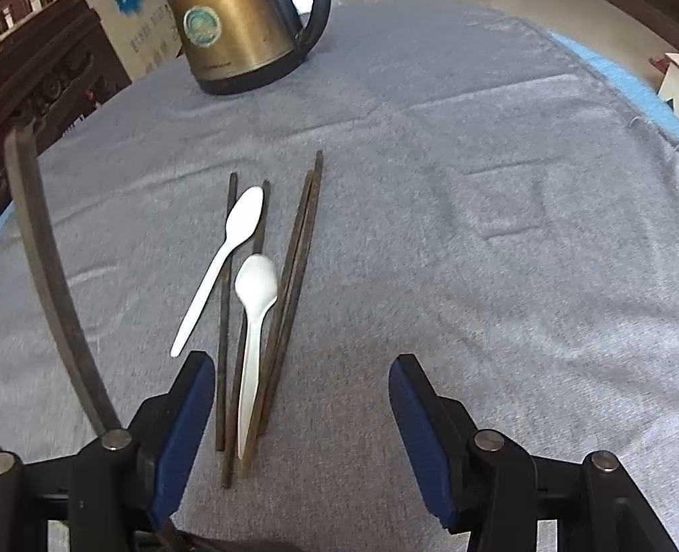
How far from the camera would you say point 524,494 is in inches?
2.45

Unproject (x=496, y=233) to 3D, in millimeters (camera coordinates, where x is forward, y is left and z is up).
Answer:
(276, -111, 29)

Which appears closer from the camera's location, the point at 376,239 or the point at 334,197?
the point at 376,239

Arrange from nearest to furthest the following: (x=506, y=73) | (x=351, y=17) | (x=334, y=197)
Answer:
(x=334, y=197)
(x=506, y=73)
(x=351, y=17)

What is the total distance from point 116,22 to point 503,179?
6.283 feet

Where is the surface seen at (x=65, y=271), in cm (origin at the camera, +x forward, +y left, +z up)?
(33.6, 26.5, 0.1)

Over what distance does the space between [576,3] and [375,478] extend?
290.3 cm

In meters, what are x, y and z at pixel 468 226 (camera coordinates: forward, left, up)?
(0.283, -0.093, 0.034)

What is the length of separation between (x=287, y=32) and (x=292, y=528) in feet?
1.62

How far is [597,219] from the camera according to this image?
0.867 ft

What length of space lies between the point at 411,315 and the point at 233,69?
36.7cm

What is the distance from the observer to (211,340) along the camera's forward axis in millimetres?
268

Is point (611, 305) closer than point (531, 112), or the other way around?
point (611, 305)

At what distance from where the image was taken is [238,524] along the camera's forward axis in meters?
0.20

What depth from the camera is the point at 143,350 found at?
27.2cm

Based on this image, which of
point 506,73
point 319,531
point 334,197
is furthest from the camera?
point 506,73

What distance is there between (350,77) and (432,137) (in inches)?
5.99

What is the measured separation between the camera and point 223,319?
275mm

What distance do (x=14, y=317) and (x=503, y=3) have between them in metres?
2.68

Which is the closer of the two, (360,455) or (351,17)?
(360,455)

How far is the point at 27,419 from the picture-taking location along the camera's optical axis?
0.25m

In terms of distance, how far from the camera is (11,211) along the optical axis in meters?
0.43

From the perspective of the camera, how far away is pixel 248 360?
0.25 metres
